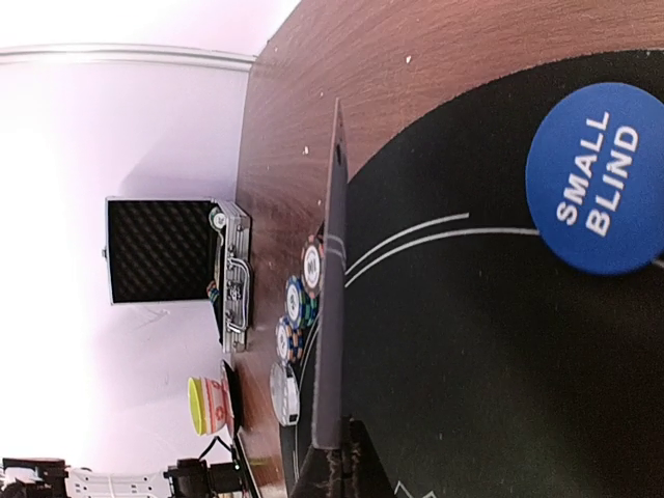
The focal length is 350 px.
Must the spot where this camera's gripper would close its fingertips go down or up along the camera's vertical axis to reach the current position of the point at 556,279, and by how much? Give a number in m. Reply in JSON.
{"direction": "up", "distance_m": 0.045}

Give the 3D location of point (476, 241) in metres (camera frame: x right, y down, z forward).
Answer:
(0.048, -0.002, 0.114)

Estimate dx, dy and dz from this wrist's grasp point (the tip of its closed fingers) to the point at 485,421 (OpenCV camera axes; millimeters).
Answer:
(49, 6, 12)

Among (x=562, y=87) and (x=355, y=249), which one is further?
(x=355, y=249)

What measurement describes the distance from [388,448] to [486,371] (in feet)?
0.265

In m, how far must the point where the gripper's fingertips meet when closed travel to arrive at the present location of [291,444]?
0.249

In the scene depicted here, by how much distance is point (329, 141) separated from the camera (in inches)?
9.25

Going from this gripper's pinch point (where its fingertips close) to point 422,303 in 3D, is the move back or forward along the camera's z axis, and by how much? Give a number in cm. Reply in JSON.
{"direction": "forward", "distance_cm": 4.7}

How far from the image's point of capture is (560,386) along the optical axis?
80mm

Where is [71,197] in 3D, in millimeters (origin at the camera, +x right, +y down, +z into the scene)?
(-506, -92, 533)

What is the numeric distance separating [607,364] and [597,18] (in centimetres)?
9.5

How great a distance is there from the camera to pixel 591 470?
0.065 metres

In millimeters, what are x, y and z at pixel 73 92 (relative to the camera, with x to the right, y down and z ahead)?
(-502, -291, 494)

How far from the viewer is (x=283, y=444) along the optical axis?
31.9 cm

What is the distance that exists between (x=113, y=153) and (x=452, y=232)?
65.4cm

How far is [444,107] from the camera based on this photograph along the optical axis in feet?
0.419

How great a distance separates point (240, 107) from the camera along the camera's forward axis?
640 mm

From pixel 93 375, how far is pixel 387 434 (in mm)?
740

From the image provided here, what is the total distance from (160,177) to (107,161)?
0.371ft

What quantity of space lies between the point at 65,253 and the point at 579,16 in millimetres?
770

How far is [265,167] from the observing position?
0.403 meters

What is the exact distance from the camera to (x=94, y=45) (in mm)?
472

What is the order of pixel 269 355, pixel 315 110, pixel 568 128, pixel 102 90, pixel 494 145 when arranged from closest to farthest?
pixel 568 128 → pixel 494 145 → pixel 315 110 → pixel 269 355 → pixel 102 90

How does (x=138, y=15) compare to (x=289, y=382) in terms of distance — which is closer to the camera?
(x=289, y=382)

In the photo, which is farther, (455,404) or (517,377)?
(455,404)

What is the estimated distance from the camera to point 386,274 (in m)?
0.165

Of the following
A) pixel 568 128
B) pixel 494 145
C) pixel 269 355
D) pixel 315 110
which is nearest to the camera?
pixel 568 128
